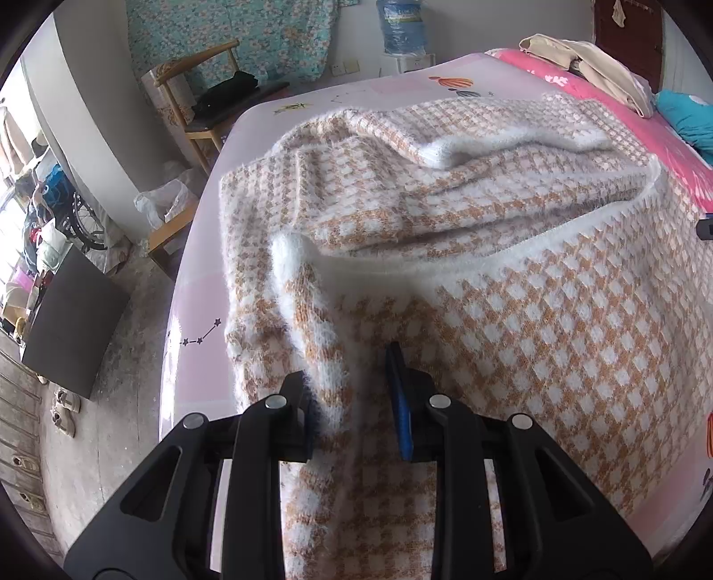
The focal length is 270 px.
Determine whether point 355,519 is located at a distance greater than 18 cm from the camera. No
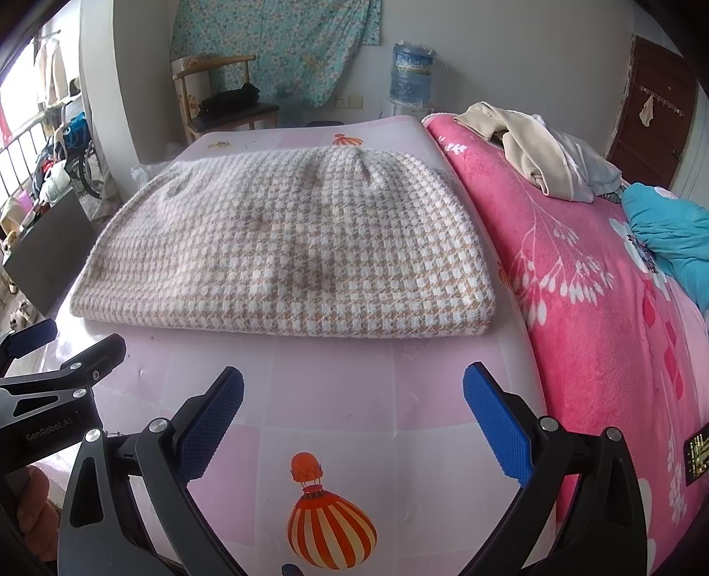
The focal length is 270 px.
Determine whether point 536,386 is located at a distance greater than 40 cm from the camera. No
